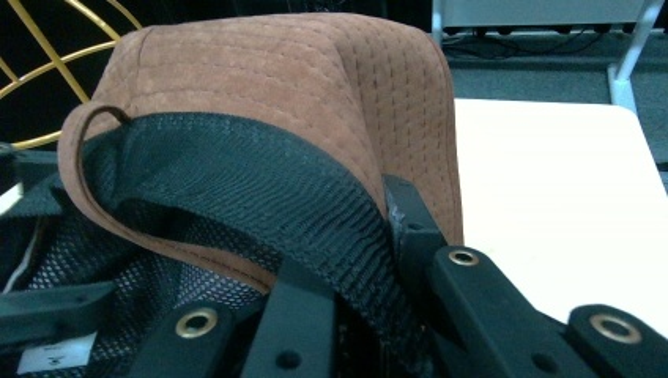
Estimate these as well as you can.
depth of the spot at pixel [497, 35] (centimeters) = 190
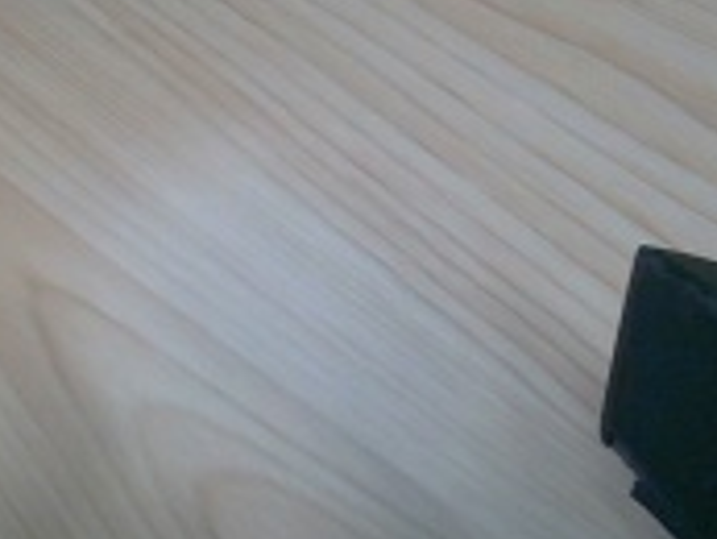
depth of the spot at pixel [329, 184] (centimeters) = 17
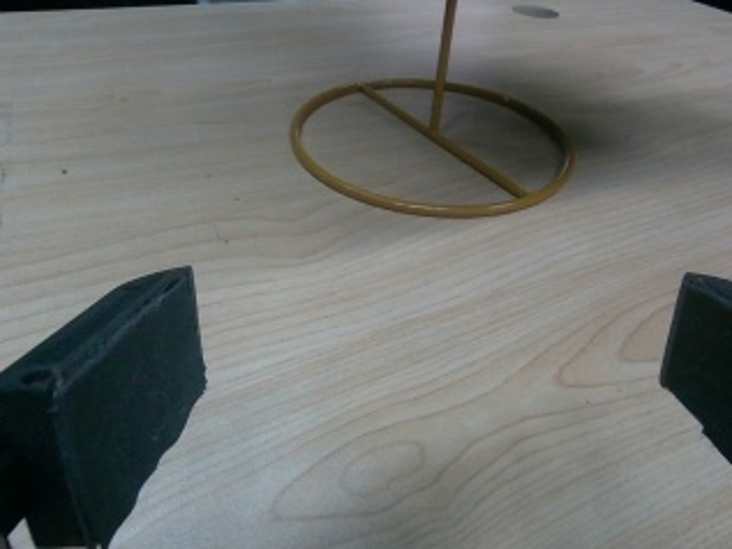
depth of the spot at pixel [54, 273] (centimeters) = 19
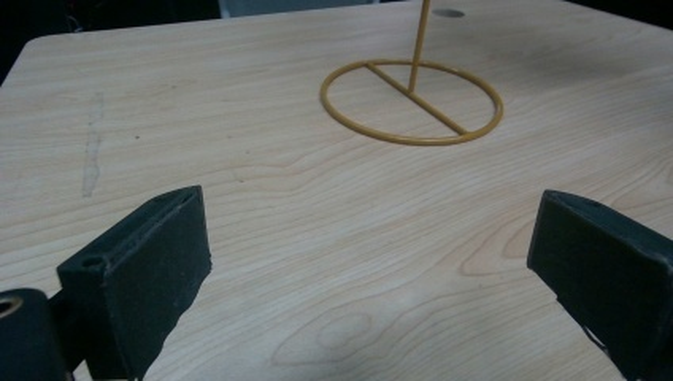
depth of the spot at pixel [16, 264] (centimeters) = 17
